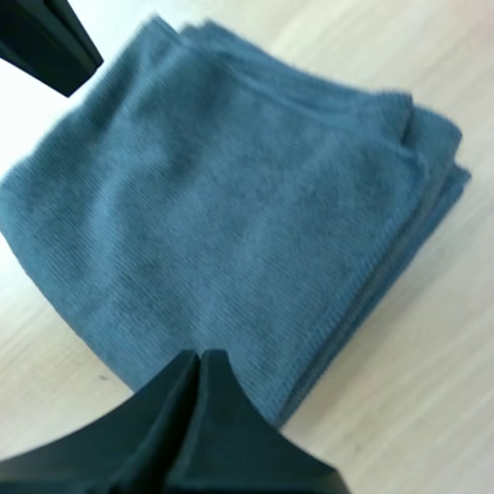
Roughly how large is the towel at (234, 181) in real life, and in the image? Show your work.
Actual span ≈ 17.4 cm
Edge pixels: (100, 356), (316, 77)
Span in the image = √((316 - 100)² + (356 - 77)²) = 353 px
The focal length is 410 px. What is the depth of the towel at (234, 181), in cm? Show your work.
Distance from the camera = focal length · actual span / span in the image = 410 · 17.4 / 353 = 20.2 cm
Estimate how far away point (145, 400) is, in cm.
8.2
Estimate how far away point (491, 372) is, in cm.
16.1
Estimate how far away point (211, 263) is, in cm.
19.3
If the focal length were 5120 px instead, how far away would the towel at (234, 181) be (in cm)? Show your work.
Distance from the camera = focal length · actual span / span in the image = 5120 · 17.4 / 353 = 252.4 cm
